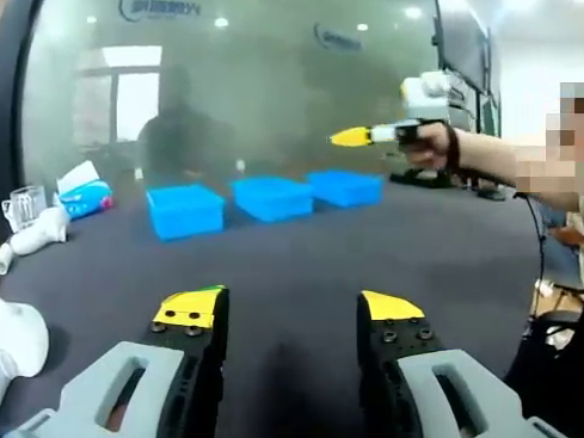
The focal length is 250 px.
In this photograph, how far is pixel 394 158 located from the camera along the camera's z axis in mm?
1086

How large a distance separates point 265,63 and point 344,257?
613 mm

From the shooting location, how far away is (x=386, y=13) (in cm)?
82.5

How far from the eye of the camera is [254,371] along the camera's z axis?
6.11 inches

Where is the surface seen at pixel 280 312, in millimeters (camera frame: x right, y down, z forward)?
(-11, 86, 223)

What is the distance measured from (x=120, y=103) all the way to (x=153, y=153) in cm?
16.2

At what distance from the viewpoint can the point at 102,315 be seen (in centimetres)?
18.0

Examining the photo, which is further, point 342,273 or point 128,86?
point 128,86

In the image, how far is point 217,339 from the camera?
0.278ft

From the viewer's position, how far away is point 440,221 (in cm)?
43.9

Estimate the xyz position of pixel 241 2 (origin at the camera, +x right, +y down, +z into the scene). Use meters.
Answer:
(-0.155, -0.626, 0.533)

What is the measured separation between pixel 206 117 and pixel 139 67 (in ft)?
0.77

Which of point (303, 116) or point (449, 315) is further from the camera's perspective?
point (303, 116)

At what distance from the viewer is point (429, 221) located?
444mm

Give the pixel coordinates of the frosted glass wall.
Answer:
(241, 53)

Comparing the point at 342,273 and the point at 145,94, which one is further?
the point at 145,94

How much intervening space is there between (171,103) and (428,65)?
1342mm

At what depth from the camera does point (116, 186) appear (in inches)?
20.91

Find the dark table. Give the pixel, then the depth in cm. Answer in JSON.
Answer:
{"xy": [289, 255], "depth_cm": 33.4}
